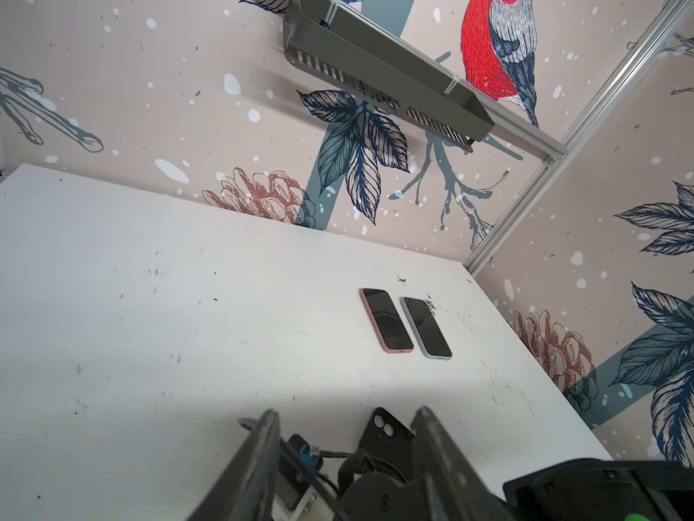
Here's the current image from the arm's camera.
I'm trying to tell which is farther from the camera, the black phone case at (383, 433) or point (453, 154).
Point (453, 154).
Distance from point (453, 154) to the black phone case at (383, 433)? No need to be exact. Spell it out.
Twenty-five inches.
Point (524, 227) — depth? No need to be exact. Spell it out.
Thirty-six inches.
Compute the depth difference, point (499, 432) minus point (86, 398). No need to be exact. Spell it out.
Nine inches.
Point (8, 135) vs point (434, 140), which is nearer the lens?
Point (8, 135).
Tell me how far into the scene point (104, 181) sits, measured from the camera. No need to be exact. Spell it out.
Twenty-two inches.
